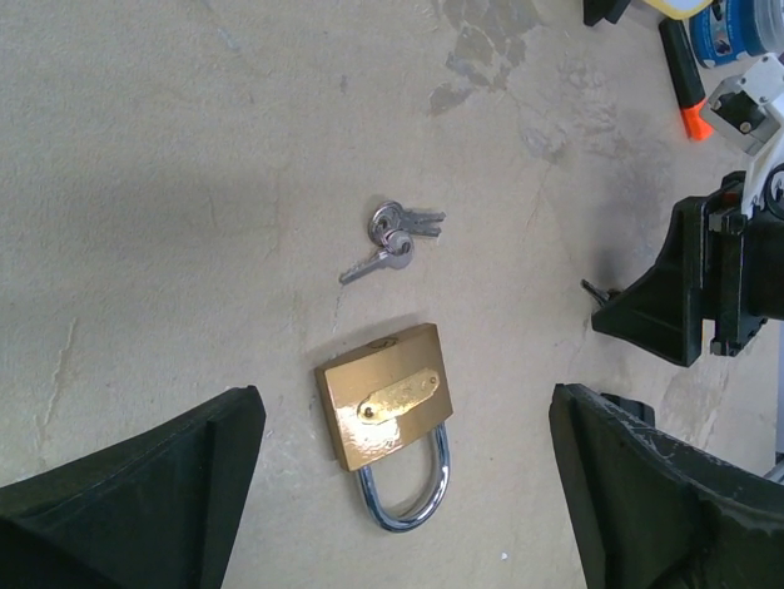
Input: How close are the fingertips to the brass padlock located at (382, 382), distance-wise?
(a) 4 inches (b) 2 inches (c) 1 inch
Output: a
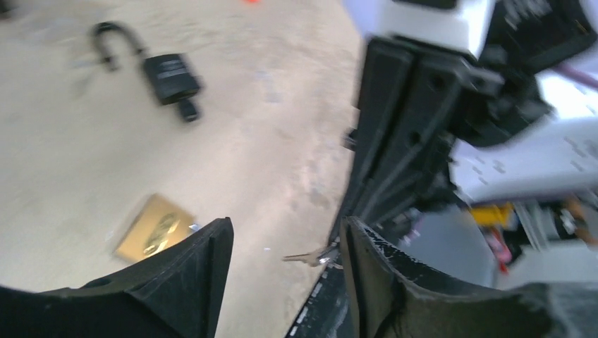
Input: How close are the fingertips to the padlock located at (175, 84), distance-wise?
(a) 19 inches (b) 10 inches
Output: b
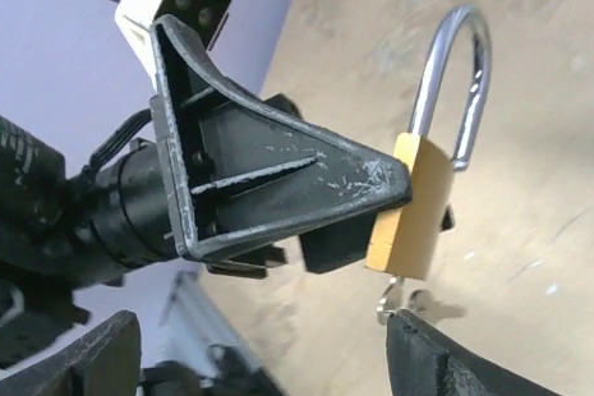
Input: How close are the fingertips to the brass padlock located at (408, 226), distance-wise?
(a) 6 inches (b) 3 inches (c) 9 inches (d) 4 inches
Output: b
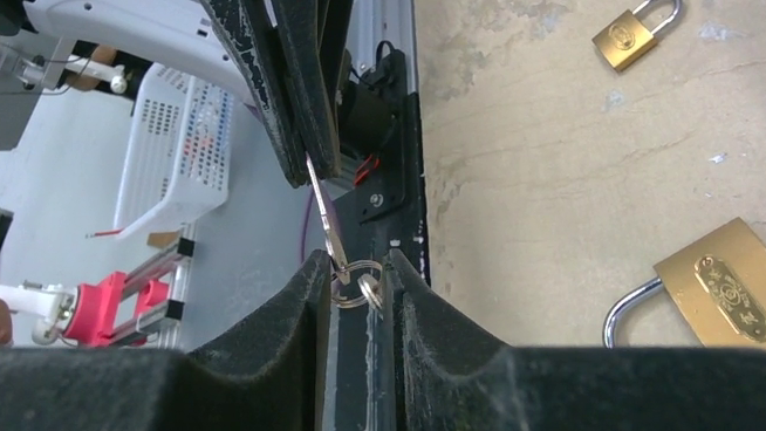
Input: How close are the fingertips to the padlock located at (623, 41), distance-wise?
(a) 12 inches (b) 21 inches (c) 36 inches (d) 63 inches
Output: a
